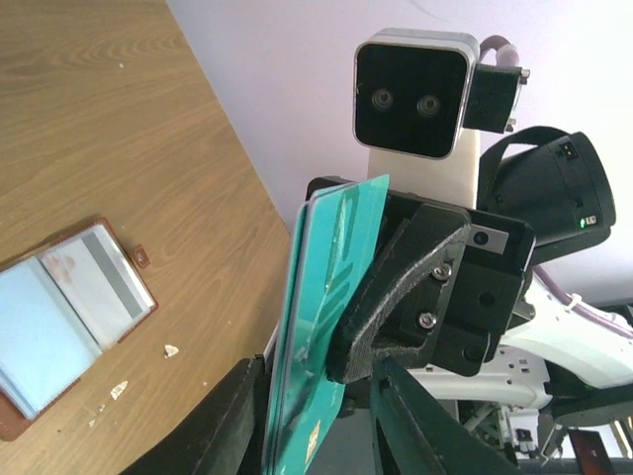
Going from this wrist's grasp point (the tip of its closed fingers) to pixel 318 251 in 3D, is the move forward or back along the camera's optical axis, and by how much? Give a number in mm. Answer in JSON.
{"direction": "back", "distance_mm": 23}

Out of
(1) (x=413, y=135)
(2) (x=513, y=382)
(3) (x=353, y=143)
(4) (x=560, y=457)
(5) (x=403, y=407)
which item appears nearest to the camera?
(5) (x=403, y=407)

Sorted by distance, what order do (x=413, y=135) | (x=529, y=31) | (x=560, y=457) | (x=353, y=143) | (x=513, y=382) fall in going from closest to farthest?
(x=413, y=135), (x=513, y=382), (x=529, y=31), (x=353, y=143), (x=560, y=457)

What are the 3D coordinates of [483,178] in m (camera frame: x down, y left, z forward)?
(-0.037, -0.098, 0.225)

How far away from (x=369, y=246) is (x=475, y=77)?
7.8cm

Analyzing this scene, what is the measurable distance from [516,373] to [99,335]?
424mm

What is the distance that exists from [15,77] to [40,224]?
0.13 metres

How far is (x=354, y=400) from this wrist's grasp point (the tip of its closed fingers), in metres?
0.38

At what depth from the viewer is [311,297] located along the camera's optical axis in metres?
0.07

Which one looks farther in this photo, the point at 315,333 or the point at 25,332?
the point at 25,332

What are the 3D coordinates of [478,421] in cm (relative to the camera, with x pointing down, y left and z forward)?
(153.2, -139.4, 328.7)

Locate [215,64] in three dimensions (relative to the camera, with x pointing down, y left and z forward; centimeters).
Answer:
(-27.8, 15.7, 60.6)

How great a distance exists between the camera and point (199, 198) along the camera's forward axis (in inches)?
19.62

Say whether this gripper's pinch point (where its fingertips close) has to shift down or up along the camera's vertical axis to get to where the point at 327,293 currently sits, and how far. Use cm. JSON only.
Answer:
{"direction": "up", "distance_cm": 2.3}

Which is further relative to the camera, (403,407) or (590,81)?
(590,81)

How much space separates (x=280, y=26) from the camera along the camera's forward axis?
558mm

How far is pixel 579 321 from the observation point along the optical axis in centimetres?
33.3

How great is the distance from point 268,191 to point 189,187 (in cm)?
23.5

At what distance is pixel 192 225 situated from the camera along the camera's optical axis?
47.4 centimetres

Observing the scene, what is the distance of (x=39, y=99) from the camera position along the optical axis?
33.7 cm

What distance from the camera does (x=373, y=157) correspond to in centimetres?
17.1

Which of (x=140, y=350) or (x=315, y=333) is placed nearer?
(x=315, y=333)

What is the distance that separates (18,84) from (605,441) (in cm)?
432.8

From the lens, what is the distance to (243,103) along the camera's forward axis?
2.069 feet

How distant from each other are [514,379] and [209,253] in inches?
15.10

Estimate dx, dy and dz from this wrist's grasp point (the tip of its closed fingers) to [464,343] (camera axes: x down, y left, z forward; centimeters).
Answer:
(0.8, -6.1, 6.6)

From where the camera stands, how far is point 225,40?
0.58m
